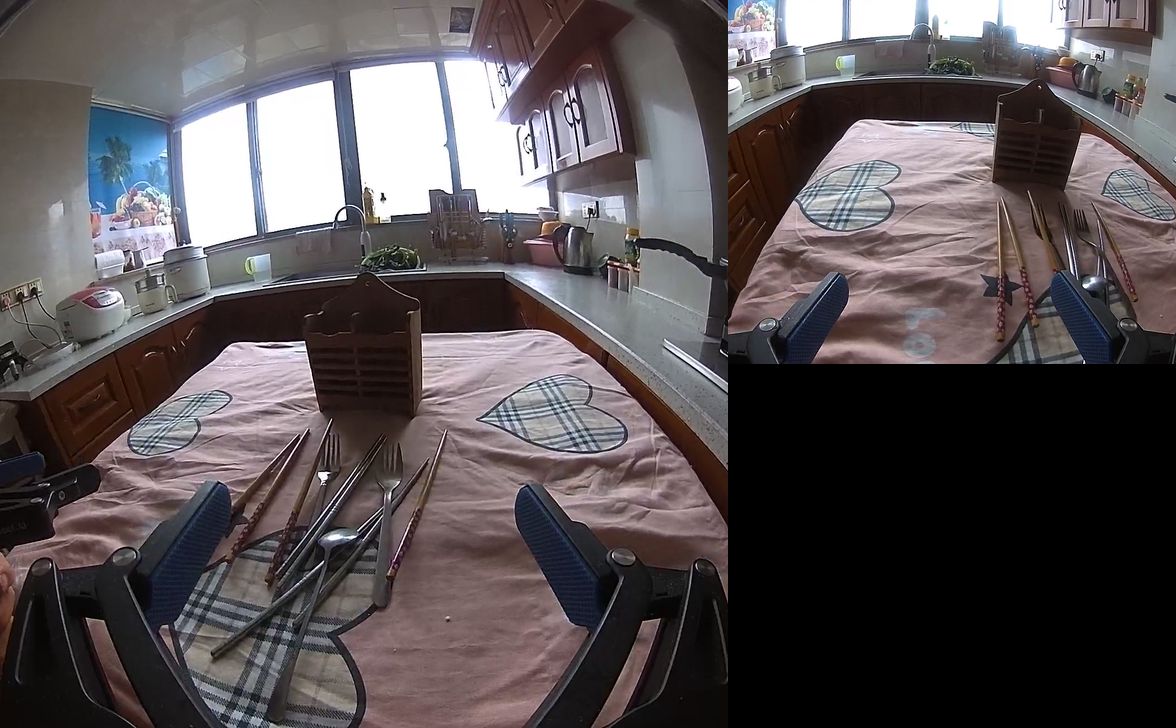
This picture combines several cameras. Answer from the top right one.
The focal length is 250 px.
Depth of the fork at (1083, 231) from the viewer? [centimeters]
32.6 cm.

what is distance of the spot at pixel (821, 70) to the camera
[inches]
68.5 in.

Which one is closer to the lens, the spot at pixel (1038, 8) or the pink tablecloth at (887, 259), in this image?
The pink tablecloth at (887, 259).

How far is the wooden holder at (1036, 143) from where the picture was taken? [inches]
15.6 in.

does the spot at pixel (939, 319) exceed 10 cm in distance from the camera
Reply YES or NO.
YES.

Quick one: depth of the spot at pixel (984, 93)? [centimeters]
140.6 cm.

